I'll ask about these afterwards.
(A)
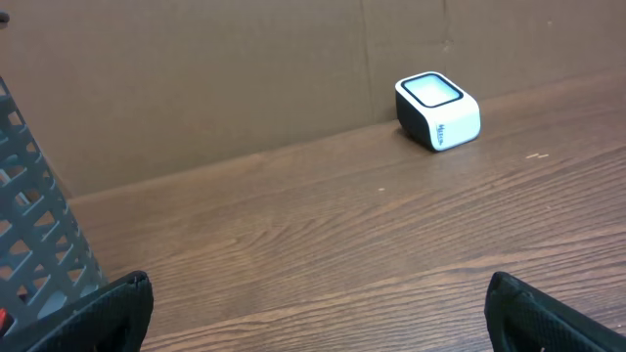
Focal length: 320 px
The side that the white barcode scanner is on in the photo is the right.
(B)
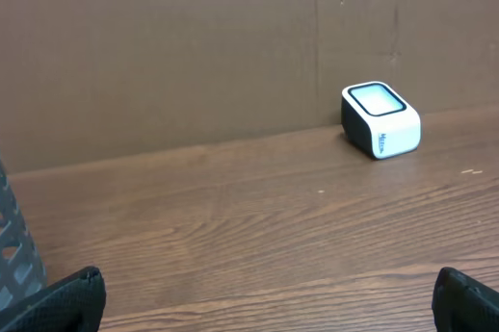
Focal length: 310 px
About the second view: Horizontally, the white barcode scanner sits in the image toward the right.
